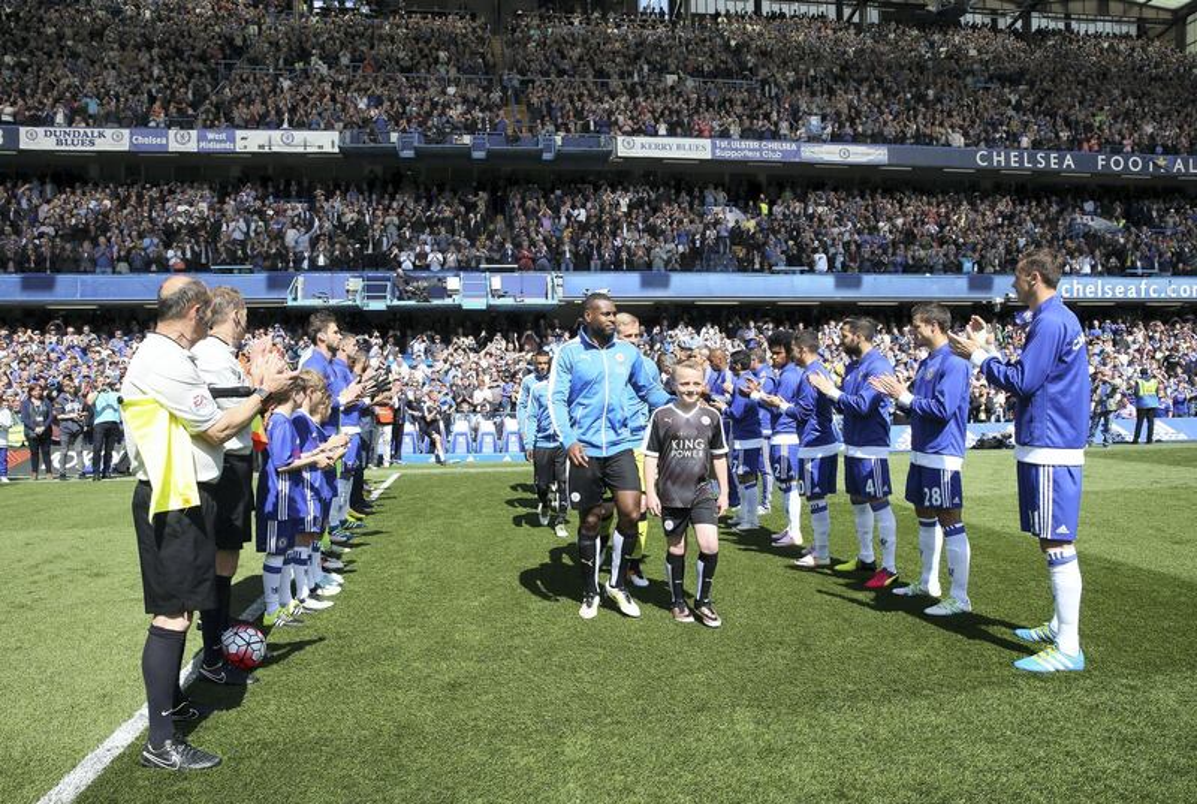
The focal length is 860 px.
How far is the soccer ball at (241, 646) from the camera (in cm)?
543.0
